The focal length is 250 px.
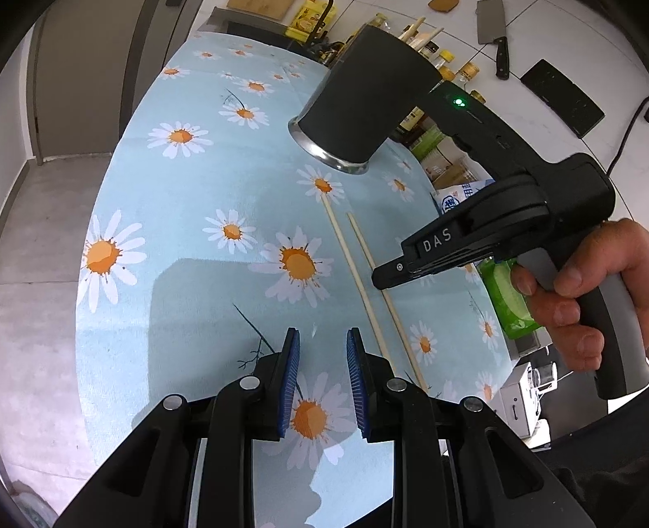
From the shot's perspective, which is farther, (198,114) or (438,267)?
(198,114)

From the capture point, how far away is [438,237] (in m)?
0.120

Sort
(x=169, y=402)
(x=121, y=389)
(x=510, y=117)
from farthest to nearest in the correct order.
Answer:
(x=510, y=117) → (x=121, y=389) → (x=169, y=402)

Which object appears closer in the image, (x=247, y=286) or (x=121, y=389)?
(x=121, y=389)

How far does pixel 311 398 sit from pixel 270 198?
15.4cm

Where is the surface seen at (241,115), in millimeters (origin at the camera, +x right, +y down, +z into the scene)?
(-95, -172, 248)

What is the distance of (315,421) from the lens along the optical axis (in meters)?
0.130

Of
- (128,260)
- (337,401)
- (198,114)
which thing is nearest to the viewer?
(128,260)

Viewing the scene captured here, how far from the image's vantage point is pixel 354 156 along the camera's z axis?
28.3cm

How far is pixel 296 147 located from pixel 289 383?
0.250 m

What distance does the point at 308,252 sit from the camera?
0.639 feet

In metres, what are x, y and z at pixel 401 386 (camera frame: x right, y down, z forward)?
(0.026, 0.041, 0.075)

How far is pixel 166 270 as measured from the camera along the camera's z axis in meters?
0.130

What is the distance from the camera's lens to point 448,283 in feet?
0.947

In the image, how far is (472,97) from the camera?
0.099 metres

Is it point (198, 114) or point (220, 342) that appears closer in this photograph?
point (220, 342)

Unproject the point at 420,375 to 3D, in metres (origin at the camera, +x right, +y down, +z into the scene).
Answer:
(0.081, 0.094, 0.190)

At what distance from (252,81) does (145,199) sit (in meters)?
0.299

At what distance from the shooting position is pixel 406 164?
1.396 ft

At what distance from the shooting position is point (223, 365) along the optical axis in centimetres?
12.1

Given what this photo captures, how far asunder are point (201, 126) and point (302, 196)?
12.9 cm

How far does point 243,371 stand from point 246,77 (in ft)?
1.356

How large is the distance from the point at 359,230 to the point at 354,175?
9.5 centimetres
